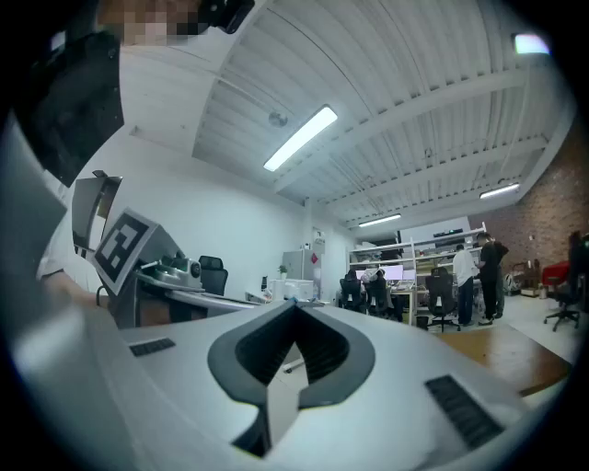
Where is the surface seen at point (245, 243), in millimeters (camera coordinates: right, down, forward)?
(-833, 167, 2211)

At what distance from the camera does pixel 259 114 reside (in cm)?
138.6

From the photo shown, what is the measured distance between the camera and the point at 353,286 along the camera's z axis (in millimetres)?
2858

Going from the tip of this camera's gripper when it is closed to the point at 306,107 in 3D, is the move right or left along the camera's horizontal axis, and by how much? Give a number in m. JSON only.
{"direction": "right", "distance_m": 0.139}

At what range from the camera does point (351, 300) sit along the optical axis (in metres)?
2.903

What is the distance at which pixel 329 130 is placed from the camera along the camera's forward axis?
1568 millimetres

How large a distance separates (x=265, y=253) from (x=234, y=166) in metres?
1.718

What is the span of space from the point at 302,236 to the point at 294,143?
206.0 cm

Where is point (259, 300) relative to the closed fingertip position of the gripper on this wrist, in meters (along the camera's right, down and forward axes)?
(-0.487, 0.880, 1.676)

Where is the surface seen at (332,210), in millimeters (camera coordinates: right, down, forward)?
(972, -606, 3539)

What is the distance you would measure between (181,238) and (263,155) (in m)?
1.770

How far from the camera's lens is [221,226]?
1.994 meters

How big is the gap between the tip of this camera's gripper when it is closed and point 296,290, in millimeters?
1523

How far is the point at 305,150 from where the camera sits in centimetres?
194.4

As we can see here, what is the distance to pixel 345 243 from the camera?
4291mm

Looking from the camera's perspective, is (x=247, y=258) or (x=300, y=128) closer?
(x=300, y=128)

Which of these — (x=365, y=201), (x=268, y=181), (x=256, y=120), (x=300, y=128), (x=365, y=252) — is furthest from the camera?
(x=365, y=252)

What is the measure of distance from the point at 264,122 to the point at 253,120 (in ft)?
0.488

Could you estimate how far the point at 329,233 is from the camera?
3.569 meters

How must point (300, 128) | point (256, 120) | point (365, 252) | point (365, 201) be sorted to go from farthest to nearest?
point (365, 252) → point (365, 201) → point (256, 120) → point (300, 128)

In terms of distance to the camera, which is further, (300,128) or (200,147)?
(200,147)

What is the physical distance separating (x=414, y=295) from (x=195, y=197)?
4.799 metres

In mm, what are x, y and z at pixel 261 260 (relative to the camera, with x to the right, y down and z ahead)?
(-589, 481, 2350)

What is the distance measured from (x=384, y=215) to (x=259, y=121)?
4.032m

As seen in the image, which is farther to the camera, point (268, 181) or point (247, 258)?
point (268, 181)

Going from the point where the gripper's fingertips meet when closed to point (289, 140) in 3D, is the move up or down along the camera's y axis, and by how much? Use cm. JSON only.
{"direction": "up", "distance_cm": 106.6}

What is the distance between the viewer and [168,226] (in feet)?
4.875
